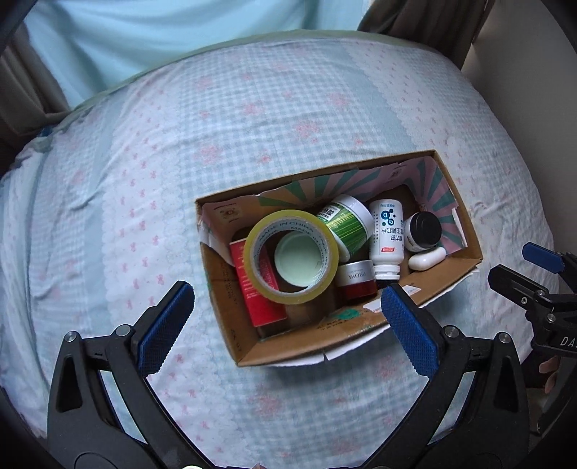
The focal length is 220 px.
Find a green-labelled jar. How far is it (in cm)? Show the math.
Location: (349, 225)
Opposite edges: (335, 198), (360, 248)
Apparent span = sqrt((360 - 335)**2 + (248 - 198)**2) = 56 px
True span ~ 6.7 cm
Depth = focal length * true span / apparent span = 220 * 6.7 / 56 = 26.3 cm
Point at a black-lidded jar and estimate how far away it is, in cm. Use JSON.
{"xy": [424, 229], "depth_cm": 26.5}
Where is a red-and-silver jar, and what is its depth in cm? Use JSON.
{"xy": [357, 279], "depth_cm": 24.5}
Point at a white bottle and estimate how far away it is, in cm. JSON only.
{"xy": [386, 240], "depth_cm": 26.3}
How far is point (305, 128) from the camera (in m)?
0.362
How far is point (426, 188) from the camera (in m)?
0.287
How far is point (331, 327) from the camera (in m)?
0.210
